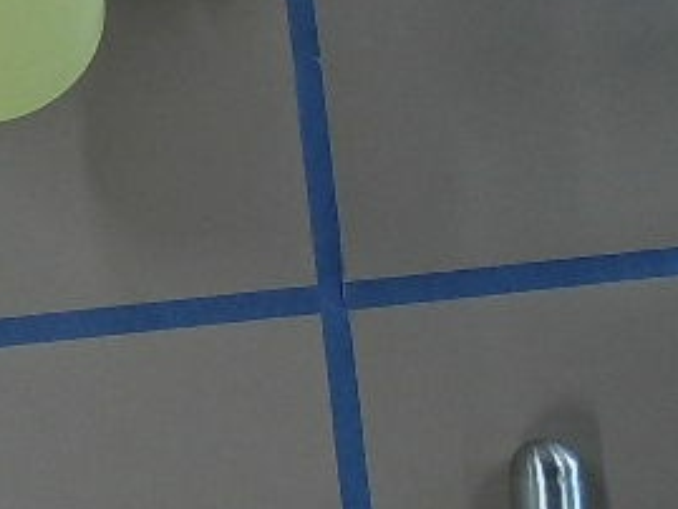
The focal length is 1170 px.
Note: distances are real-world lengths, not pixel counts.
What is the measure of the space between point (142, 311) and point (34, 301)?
0.123 ft

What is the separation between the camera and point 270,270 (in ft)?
1.326

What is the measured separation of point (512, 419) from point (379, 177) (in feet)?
0.311

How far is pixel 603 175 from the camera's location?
0.416 m

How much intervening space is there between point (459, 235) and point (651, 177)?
2.76 inches

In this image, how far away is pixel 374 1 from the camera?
0.416 m

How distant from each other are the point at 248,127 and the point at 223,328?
71 mm

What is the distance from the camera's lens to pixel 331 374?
1.321 feet

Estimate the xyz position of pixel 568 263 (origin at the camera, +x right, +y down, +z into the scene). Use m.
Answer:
(0.079, 0.003, 0.412)

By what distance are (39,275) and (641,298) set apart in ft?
0.682

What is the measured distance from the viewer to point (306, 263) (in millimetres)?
405

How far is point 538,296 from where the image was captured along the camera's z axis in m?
0.410

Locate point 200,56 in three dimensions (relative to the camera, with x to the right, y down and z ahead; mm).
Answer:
(-49, -69, 409)

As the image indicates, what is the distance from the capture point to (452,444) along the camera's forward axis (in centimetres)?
40.3

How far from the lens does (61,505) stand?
1.284ft

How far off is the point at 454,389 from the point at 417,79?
0.109 meters

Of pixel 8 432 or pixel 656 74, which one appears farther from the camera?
pixel 656 74

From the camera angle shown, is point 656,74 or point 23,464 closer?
point 23,464

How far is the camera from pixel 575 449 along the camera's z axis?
40.6 centimetres

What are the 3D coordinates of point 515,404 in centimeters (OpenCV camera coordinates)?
(6.0, 5.1, 40.6)
